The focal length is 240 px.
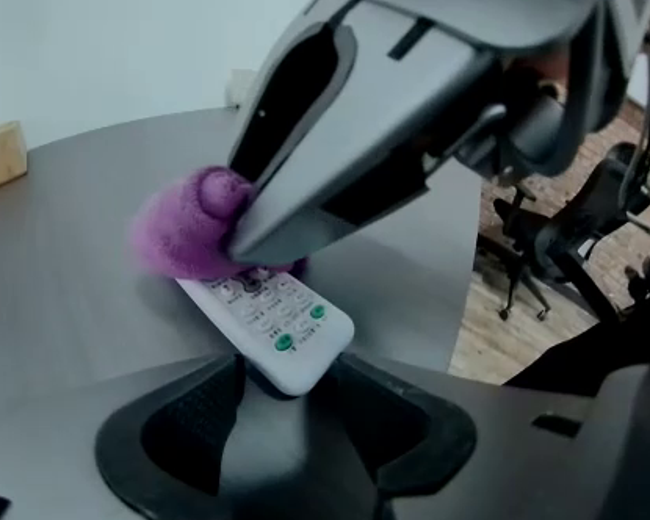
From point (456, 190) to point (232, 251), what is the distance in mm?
381

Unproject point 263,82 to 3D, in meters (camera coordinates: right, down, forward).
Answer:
(-0.027, -0.088, 0.096)

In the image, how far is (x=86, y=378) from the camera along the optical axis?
74mm

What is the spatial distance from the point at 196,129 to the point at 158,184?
28.6 cm

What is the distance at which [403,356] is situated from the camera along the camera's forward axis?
129mm

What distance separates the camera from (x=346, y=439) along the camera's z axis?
0.302 feet

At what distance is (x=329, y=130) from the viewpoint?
0.214ft

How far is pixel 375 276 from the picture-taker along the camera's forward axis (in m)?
0.174

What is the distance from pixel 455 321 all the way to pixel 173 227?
178 millimetres

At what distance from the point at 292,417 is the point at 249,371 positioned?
0.028 m

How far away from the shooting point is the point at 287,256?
0.104 meters

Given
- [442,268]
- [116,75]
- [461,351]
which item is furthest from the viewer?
[461,351]

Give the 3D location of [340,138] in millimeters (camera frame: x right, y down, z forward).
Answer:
(5, -34, 62)

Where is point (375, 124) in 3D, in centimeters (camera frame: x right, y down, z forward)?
(1.4, -3.4, 5.5)

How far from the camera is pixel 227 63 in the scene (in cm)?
57.5

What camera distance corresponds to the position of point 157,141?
0.325 meters

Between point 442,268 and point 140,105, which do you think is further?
point 140,105

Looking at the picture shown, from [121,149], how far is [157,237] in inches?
14.49

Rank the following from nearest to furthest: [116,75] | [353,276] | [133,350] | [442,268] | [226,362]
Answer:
[226,362] → [133,350] → [353,276] → [442,268] → [116,75]

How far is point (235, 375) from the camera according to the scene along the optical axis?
0.226 feet

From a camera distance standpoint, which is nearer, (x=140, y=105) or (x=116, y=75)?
(x=116, y=75)

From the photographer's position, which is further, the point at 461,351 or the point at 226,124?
the point at 461,351
